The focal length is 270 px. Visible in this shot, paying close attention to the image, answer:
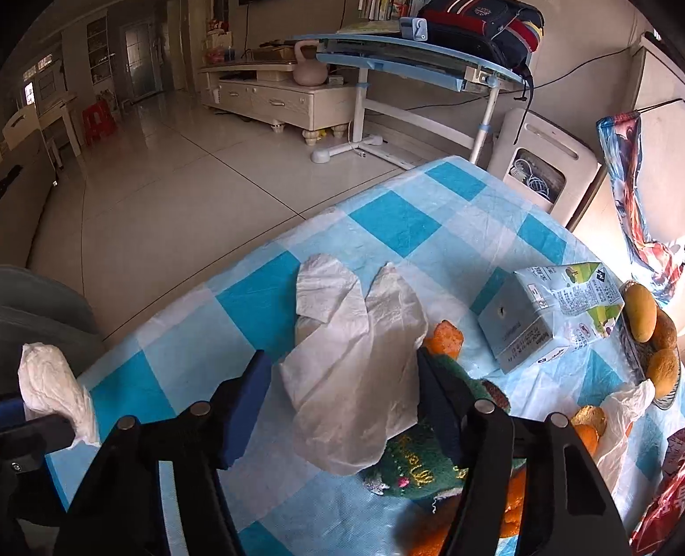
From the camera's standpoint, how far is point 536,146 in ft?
2.136

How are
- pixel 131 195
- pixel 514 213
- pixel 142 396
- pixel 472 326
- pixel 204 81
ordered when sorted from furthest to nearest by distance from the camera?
pixel 204 81 → pixel 131 195 → pixel 514 213 → pixel 472 326 → pixel 142 396

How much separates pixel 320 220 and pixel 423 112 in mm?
1222

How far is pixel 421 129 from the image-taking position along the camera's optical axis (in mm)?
1168

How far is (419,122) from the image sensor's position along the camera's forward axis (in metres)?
0.966

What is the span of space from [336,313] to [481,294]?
10.7cm

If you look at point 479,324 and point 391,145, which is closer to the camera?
point 479,324

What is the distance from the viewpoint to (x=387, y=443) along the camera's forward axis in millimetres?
90

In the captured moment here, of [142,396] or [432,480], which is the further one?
[142,396]

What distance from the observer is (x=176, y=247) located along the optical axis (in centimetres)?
77.9

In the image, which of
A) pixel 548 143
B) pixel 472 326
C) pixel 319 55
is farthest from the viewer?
pixel 319 55

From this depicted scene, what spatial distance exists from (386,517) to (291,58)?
5.208 ft

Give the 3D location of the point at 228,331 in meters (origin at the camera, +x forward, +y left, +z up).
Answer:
(0.138, 0.063, -0.029)

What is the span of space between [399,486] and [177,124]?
2.525 m

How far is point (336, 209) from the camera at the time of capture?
0.689 feet

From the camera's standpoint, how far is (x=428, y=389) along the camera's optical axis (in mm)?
91

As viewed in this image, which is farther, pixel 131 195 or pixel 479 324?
pixel 131 195

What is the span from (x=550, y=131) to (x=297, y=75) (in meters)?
1.128

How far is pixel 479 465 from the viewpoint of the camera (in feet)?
0.154

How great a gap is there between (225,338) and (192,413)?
0.236 feet

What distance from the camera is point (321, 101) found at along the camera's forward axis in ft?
3.548

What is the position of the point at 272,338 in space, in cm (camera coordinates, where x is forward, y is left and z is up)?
(13.9, 3.7, -3.2)

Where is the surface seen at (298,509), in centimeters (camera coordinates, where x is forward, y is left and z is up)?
(8.5, 1.9, -10.1)
